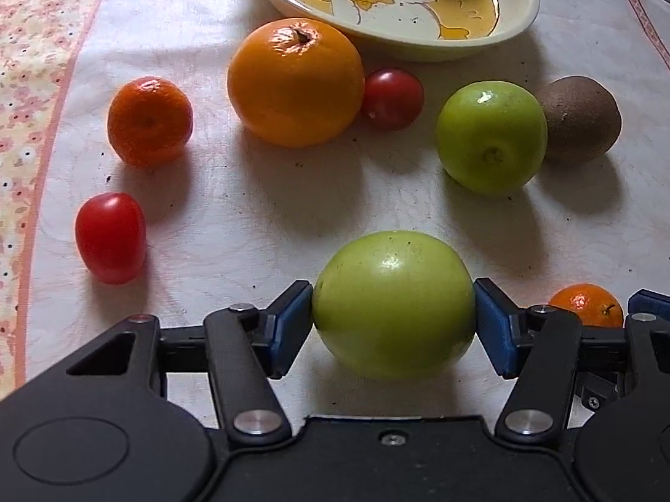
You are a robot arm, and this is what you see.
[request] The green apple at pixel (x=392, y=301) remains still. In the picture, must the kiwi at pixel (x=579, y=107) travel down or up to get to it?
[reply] Down.
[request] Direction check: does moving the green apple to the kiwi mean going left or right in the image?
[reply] Right.
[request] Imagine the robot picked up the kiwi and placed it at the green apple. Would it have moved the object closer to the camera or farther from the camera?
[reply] Closer.
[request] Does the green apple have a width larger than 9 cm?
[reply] No.
